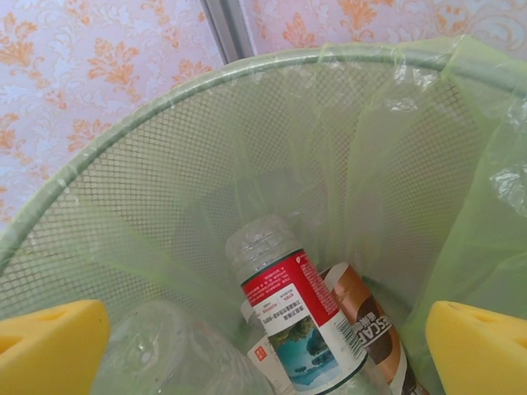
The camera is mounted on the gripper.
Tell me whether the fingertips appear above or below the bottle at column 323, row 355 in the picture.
The fingertips appear above the bottle at column 323, row 355 in the picture.
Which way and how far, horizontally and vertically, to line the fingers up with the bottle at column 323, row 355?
Needs 3.7 centimeters to the right and 11.8 centimeters down to point at the bottle at column 323, row 355.
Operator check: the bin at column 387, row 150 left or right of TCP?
Right, as far as I can tell.
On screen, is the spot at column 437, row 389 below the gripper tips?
Yes.
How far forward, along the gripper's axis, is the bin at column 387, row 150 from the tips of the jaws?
I'd say 11.6 centimeters.
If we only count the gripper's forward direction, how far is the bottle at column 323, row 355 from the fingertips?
7.7 centimeters in the pointing direction.
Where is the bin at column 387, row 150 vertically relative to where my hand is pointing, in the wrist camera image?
Offset is 1.2 centimeters up.
